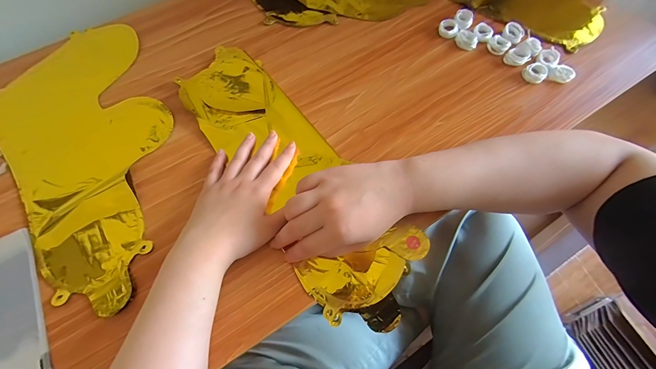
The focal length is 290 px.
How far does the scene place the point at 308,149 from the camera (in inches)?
14.67

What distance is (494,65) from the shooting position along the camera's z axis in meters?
0.421

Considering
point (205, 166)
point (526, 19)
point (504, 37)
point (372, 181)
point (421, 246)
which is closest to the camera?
point (372, 181)

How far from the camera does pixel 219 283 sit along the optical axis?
27.6 cm

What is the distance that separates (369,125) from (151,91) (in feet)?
1.034

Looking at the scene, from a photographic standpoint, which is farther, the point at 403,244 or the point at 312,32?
the point at 312,32

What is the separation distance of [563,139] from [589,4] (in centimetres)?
35.1

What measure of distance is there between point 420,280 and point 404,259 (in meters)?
0.209

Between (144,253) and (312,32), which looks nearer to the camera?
(144,253)

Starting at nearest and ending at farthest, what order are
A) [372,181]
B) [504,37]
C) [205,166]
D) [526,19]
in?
1. [372,181]
2. [205,166]
3. [504,37]
4. [526,19]

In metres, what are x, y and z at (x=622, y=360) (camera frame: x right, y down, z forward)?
(0.467, 0.279, 0.459)

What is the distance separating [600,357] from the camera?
462mm

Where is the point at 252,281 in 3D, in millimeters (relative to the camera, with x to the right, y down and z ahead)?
(-80, 102, 305)

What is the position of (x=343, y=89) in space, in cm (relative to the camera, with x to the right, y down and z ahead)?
(2.2, -13.6, 41.6)

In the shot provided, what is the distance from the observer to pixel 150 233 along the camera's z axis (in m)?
0.334

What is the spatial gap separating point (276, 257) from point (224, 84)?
0.264 metres

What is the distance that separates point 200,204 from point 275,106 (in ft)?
0.548

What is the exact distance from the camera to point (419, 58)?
17.02 inches

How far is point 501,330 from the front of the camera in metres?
0.447

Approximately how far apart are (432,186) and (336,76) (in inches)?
9.01

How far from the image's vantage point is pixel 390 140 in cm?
37.5

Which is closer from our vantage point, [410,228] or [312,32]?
[410,228]

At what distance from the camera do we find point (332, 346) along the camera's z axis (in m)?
0.440
